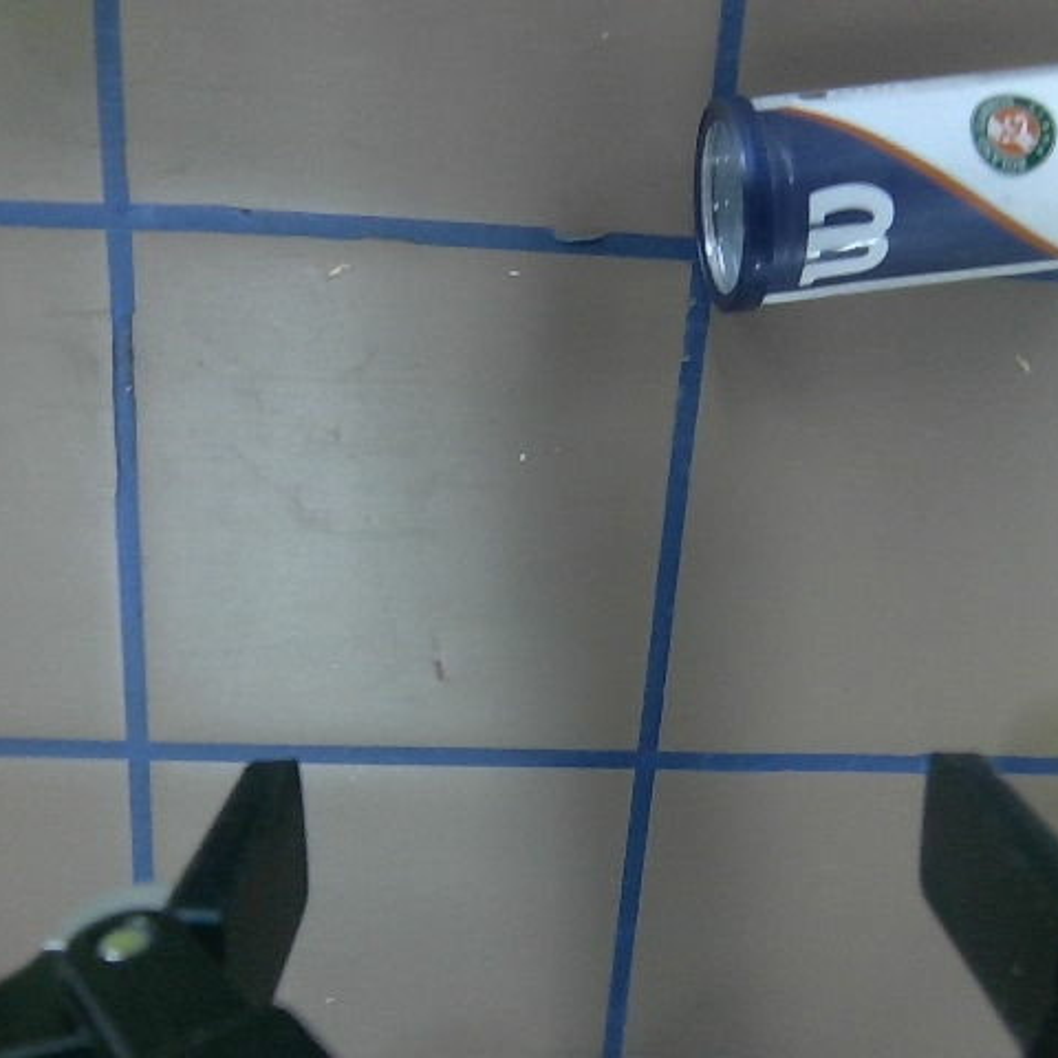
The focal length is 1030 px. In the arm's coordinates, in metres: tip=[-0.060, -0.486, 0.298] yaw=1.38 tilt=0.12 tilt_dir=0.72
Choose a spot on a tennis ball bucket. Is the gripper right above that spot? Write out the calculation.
Tennis ball bucket: at (1052, 166)
Going straight down, the gripper lands at: (515, 425)
Error right in the picture ≈ 0.187 m
Error up in the picture ≈ 0.100 m
Picture right, in the arm's axes = (cos(yaw), sin(yaw)) = (cos(1.38), sin(1.38)) = (0.190, 0.982)
Picture up, in the arm's axes = (-sin(yaw), cos(yaw)) = (-0.982, 0.190)
Move = error right * picture right + error up * picture up = 0.187 * (0.190, 0.982) + 0.100 * (-0.982, 0.190) = (-0.063, 0.203) m
Target = tip + move = (-0.060, -0.486) + (-0.063, 0.203) = (-0.123, -0.283) m
Distance to move = sqrt((-0.063)^2 + 0.203^2) = 0.213 m
Lined up (within 0.02 m)? 0.213 >= 0.02, so no
